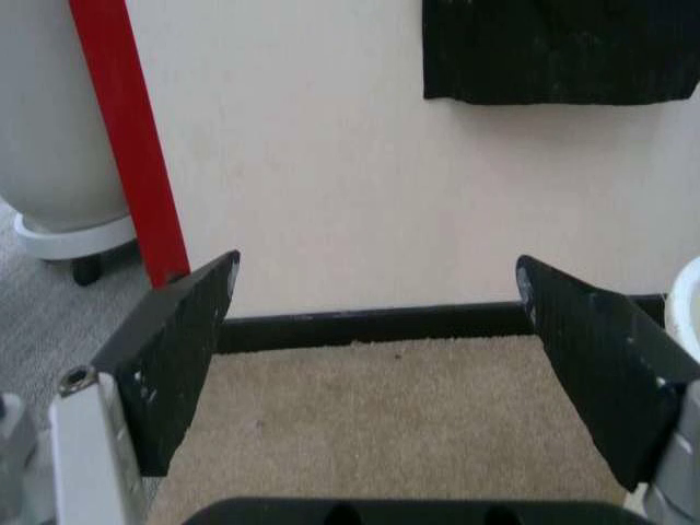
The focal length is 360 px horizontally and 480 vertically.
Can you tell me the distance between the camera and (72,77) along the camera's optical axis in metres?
0.65

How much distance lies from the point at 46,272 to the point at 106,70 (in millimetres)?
512

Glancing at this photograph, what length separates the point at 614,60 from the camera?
404 millimetres

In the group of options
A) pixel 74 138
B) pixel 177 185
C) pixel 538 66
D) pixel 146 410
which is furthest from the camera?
pixel 74 138

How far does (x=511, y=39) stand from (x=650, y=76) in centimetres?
16.4

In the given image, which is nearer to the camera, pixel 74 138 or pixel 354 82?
pixel 354 82

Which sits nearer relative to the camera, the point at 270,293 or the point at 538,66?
the point at 538,66

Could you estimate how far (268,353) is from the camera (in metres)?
0.62

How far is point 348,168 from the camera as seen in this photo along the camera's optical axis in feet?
1.69

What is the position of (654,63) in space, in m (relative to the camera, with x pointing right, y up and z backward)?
(0.353, 0.173, -0.403)

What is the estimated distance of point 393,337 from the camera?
2.028ft

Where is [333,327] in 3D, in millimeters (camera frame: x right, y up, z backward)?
(-26, -82, -613)

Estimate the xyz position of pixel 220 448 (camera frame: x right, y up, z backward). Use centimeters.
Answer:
(-18.4, -19.9, -50.4)

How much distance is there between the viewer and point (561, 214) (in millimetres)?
536

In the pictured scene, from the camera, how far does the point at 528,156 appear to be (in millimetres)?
503

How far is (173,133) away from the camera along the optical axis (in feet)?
1.62

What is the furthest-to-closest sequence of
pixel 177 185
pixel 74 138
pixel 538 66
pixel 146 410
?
1. pixel 74 138
2. pixel 177 185
3. pixel 538 66
4. pixel 146 410

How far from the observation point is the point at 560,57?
1.344ft

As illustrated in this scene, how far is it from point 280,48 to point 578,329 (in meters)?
0.45

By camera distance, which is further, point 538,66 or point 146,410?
point 538,66

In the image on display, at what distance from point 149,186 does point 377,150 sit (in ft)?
1.46

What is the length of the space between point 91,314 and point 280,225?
0.49m

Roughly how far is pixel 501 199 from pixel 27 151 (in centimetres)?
86.5
